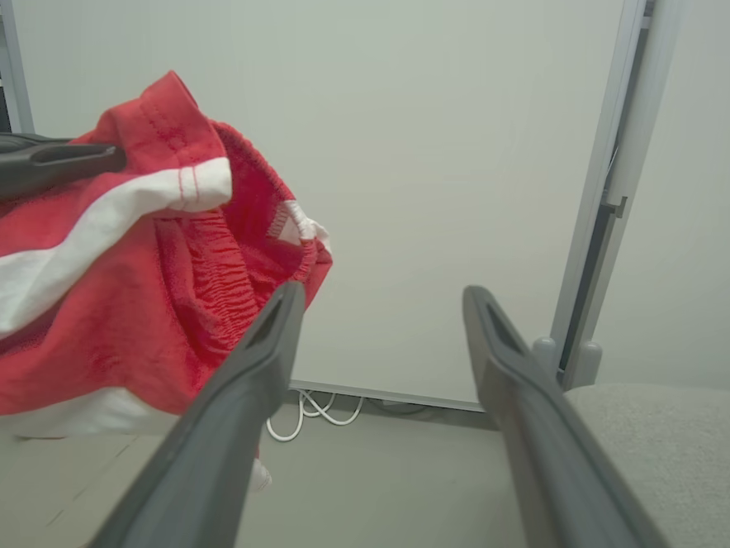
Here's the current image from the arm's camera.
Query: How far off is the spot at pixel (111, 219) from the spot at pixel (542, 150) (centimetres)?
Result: 61 centimetres
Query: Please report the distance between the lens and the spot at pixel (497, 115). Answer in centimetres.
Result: 60 centimetres
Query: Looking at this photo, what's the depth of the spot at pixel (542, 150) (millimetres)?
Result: 602 millimetres
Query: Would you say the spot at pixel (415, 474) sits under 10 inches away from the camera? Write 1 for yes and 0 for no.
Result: 0
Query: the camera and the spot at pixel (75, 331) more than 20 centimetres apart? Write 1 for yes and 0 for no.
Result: 0
